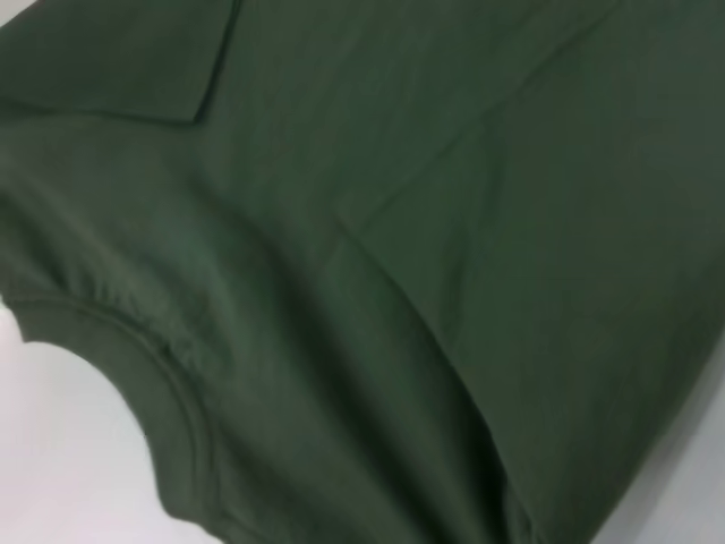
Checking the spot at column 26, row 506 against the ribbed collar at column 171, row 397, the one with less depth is the ribbed collar at column 171, row 397.
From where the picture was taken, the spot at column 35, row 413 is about 15 in away.
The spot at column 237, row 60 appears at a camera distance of 15 in.
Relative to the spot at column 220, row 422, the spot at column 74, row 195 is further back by 4 in.
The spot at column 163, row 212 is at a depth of 14 in.
